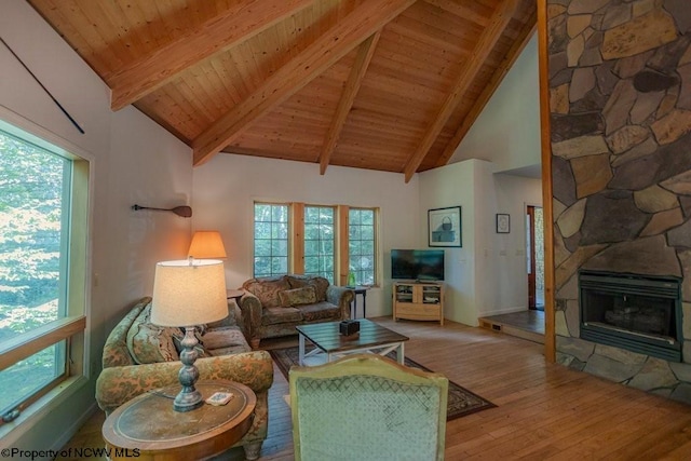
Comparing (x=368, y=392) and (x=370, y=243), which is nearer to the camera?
(x=368, y=392)

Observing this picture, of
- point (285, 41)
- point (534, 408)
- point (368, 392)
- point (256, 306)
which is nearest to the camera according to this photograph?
point (368, 392)

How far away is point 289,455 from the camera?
2156 mm

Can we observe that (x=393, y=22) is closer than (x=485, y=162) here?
Yes

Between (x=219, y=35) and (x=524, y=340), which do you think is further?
(x=524, y=340)

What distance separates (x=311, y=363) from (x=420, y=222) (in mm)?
3834

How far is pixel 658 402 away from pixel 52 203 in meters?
5.19

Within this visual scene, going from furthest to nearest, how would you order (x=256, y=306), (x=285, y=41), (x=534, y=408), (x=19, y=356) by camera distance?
1. (x=256, y=306)
2. (x=285, y=41)
3. (x=534, y=408)
4. (x=19, y=356)

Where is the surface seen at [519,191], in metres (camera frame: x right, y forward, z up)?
(3.19, 5.95, 0.71)

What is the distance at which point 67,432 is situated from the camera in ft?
7.52

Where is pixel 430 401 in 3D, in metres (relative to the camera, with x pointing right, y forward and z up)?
(0.30, 1.13, -0.60)

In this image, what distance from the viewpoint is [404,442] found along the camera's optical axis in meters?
1.15

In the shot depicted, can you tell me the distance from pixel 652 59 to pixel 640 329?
2591 mm

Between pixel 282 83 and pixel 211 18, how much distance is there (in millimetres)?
1181

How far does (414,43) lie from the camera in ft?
14.8

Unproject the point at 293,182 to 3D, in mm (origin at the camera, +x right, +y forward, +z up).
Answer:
(-910, 5648, 826)

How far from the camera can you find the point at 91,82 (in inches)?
102

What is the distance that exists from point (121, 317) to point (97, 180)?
1341 mm

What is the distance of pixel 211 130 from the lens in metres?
4.58

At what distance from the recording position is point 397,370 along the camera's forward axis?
1.13 meters

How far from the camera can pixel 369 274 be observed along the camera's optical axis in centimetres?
633

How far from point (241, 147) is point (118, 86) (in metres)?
2.35

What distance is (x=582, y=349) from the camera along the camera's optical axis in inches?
138
